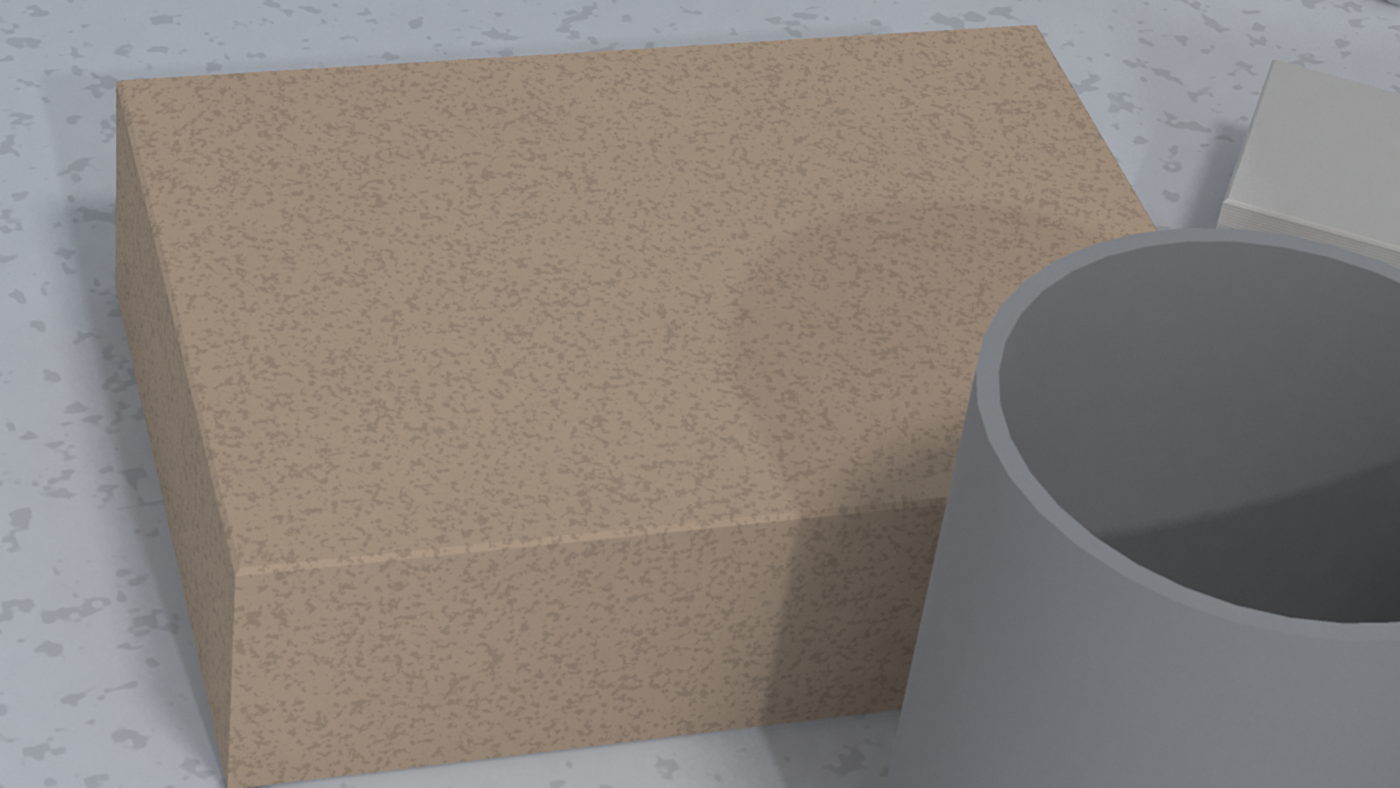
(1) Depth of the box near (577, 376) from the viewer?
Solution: 52.2 cm.
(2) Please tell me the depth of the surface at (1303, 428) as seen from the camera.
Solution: 48.7 cm.
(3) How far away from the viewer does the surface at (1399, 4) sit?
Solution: 71.7 cm.
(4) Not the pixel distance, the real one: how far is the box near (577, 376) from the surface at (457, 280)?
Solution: 2.9 cm.
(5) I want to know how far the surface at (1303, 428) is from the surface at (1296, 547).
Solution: 2.2 cm.
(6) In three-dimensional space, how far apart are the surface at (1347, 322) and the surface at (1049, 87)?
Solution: 13.5 cm.
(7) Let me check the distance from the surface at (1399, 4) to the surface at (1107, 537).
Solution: 25.3 cm.
